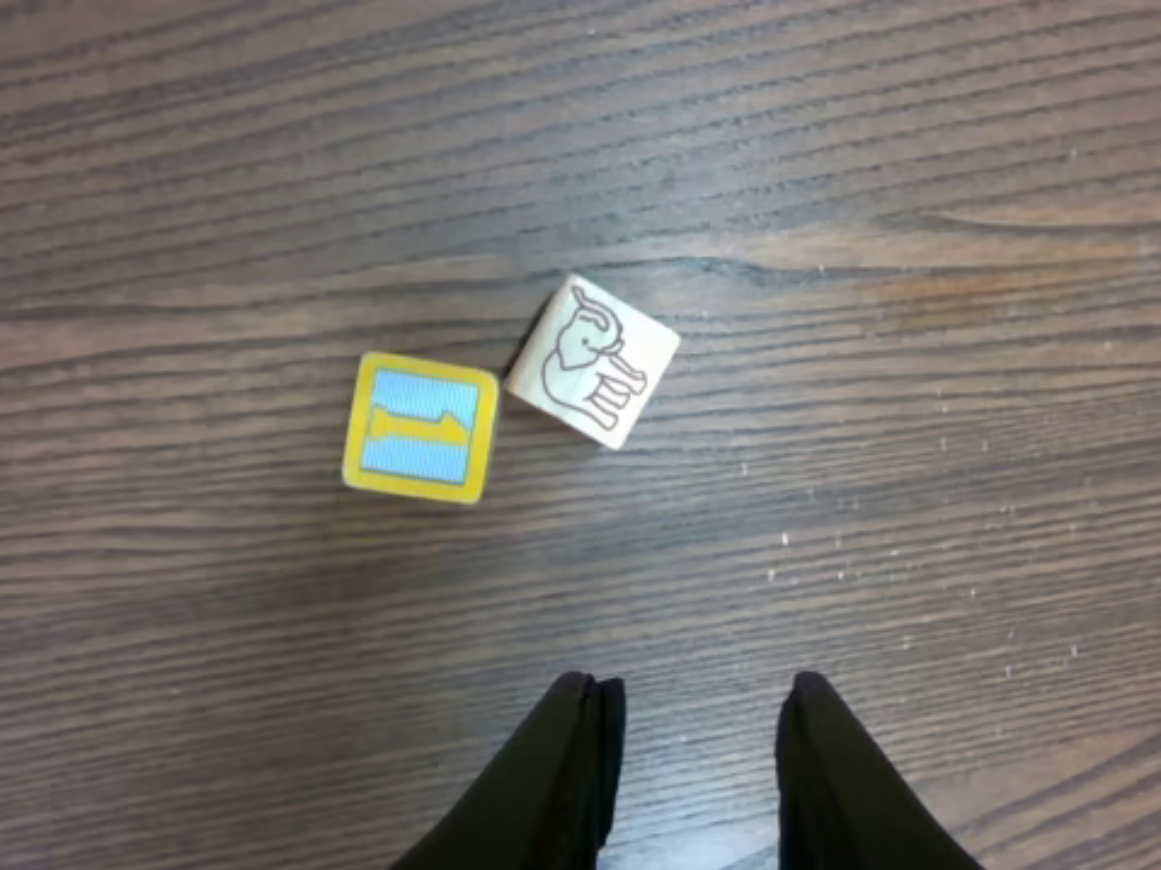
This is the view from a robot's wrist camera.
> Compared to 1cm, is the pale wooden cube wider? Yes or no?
yes
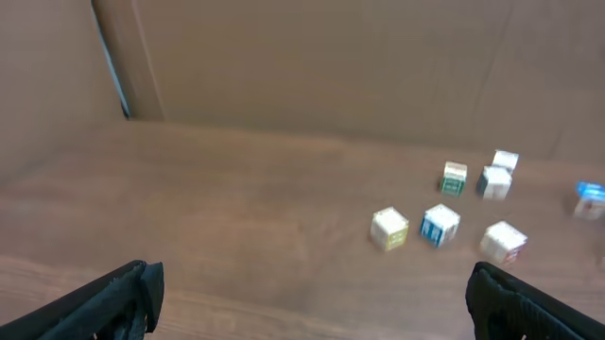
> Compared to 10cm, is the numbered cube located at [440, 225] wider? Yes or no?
no
